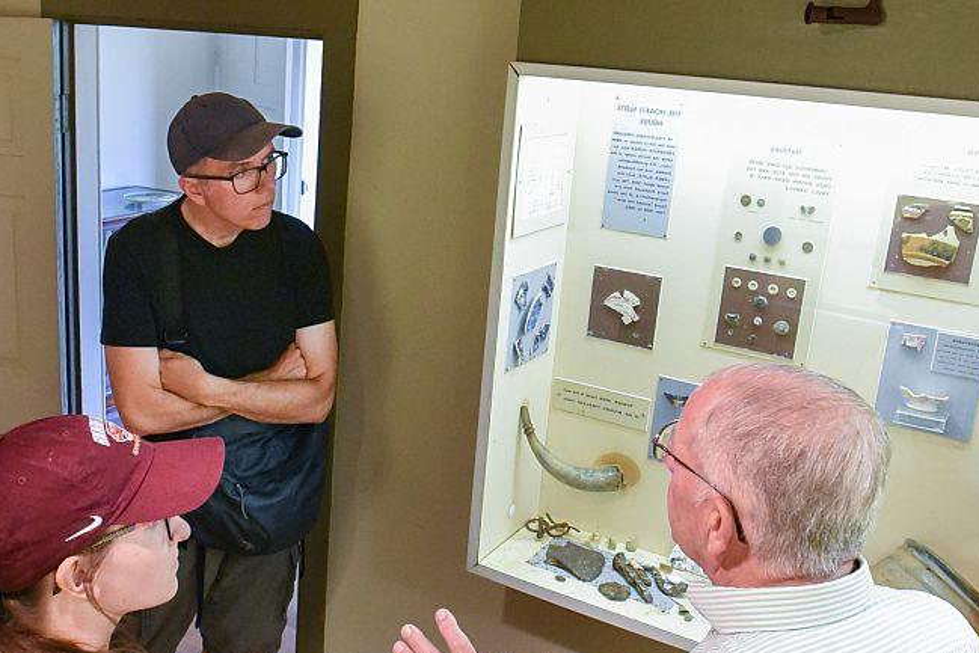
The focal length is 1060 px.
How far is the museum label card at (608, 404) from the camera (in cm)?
288.3
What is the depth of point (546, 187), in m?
2.621
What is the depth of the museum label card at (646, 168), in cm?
262.7
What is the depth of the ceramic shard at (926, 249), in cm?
234.0
